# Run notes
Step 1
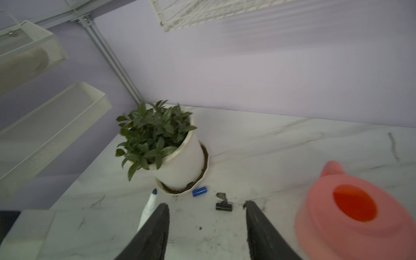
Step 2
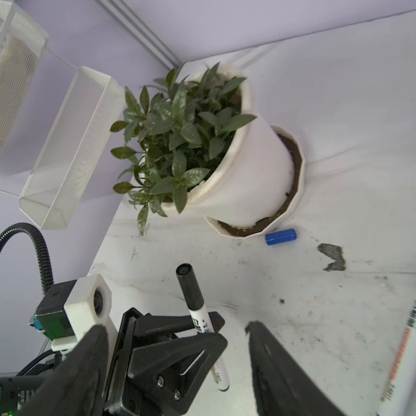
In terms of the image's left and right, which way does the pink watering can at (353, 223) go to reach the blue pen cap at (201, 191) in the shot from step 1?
left

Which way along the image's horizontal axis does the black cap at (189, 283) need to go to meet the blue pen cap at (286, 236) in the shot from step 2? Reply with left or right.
right

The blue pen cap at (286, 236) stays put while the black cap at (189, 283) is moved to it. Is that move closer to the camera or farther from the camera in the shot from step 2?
farther

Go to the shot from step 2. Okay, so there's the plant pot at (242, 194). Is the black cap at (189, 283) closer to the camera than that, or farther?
closer

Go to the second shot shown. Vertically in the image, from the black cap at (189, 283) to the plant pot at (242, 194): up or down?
up

